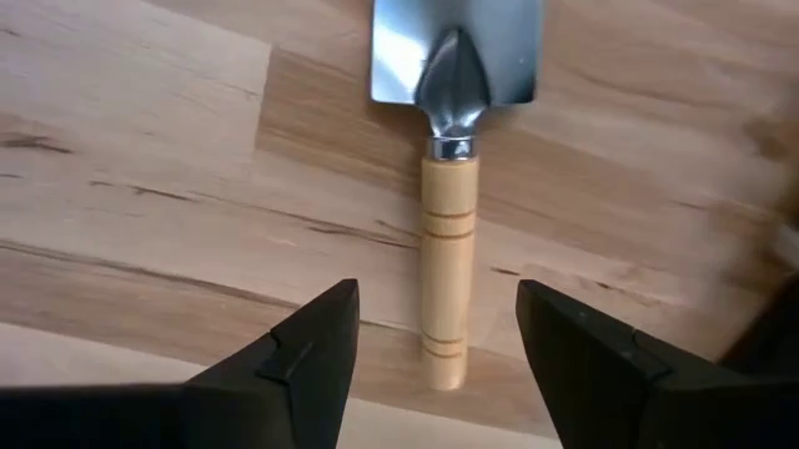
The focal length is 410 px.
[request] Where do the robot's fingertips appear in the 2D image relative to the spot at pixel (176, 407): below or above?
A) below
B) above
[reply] B) above
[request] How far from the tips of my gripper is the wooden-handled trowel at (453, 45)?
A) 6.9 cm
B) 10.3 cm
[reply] A) 6.9 cm
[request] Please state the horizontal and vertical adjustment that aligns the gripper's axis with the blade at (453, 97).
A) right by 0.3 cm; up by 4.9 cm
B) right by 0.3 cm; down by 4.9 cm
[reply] A) right by 0.3 cm; up by 4.9 cm
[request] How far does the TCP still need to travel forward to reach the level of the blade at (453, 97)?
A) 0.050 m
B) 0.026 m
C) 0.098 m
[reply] B) 0.026 m
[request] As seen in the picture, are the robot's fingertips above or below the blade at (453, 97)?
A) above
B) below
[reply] B) below
